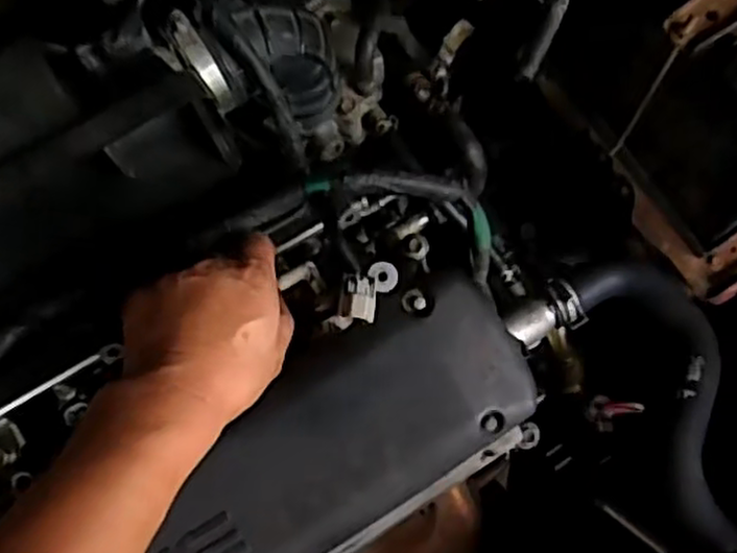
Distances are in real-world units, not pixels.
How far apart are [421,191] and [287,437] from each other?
18.3cm

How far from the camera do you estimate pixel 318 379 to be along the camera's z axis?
0.473m

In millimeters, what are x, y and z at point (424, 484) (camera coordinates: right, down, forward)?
(37, 134, 475)

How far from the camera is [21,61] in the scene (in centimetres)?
45.8

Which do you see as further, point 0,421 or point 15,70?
point 0,421

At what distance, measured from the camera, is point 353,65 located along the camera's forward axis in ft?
1.939

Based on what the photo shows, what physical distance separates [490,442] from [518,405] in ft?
0.101

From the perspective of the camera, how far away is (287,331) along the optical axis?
1.566ft

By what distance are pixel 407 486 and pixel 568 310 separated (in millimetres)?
235

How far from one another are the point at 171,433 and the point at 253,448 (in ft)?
0.325

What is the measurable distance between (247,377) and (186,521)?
102 millimetres

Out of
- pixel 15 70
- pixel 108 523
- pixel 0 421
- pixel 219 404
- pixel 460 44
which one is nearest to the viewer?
pixel 108 523

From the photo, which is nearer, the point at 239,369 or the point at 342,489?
the point at 239,369

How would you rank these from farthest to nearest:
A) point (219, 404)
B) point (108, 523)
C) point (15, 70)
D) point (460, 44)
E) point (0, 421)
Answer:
point (460, 44)
point (0, 421)
point (15, 70)
point (219, 404)
point (108, 523)

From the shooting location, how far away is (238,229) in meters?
0.496

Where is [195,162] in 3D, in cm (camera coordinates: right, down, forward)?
(-11.5, -7.6, 54.0)

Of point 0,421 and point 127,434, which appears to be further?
point 0,421

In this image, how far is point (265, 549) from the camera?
459 millimetres

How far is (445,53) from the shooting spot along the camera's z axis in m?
0.883

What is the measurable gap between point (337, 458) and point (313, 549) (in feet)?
0.190

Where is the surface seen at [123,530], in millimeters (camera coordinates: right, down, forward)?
(-105, 111, 335)

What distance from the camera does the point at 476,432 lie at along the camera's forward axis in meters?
0.480

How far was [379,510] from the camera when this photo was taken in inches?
18.52
